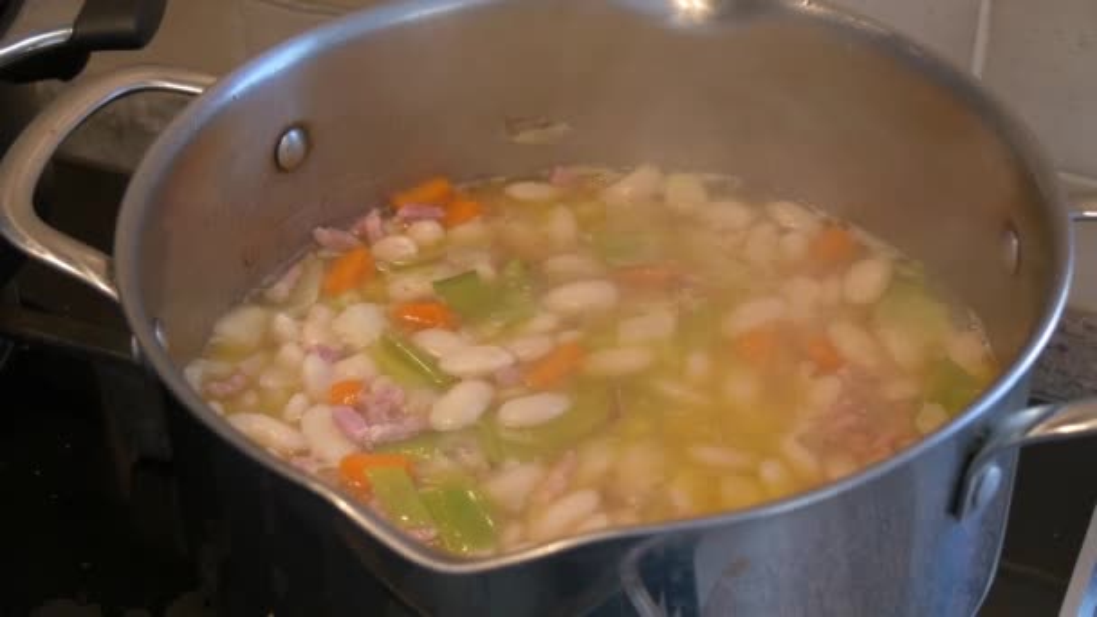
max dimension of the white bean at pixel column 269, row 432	2 cm
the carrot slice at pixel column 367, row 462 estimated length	2 cm
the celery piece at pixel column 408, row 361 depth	56 cm
